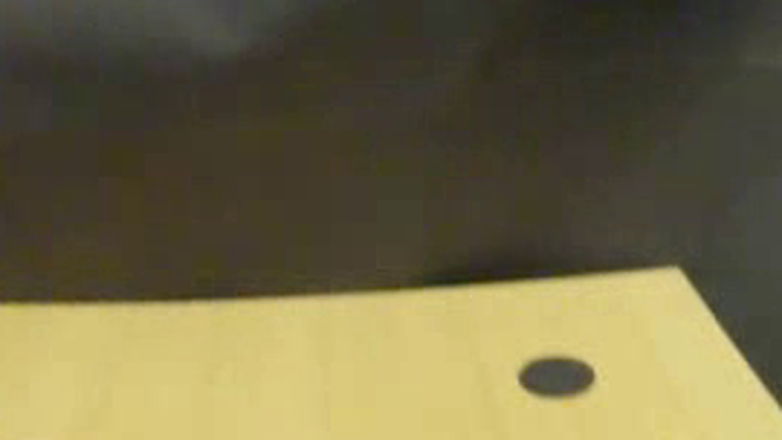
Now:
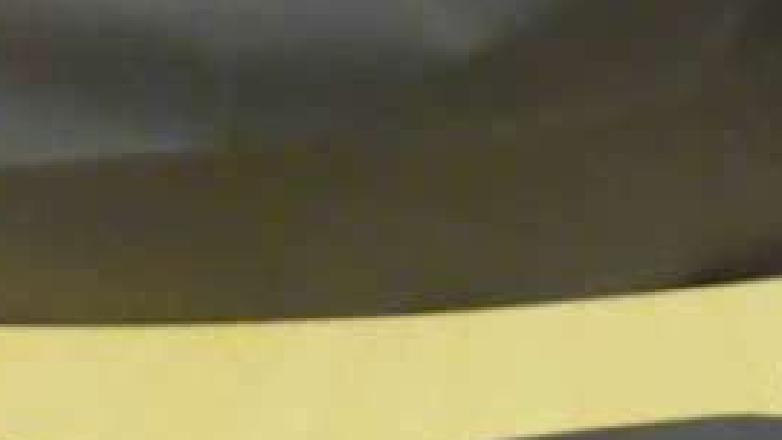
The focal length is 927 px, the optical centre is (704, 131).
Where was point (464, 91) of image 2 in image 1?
[246, 89]
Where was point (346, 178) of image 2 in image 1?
[143, 161]
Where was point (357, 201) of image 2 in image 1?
[152, 182]
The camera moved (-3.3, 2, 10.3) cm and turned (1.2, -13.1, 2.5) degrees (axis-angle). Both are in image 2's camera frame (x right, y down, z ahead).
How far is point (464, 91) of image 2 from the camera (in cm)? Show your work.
Same point in image 1: (246, 89)
Lens distortion: too large to triangulate
Depth by eye ≈ 60.3 cm
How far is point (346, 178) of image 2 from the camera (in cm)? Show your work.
Same point in image 1: (143, 161)
Lens distortion: too large to triangulate
Depth by eye ≈ 62.0 cm
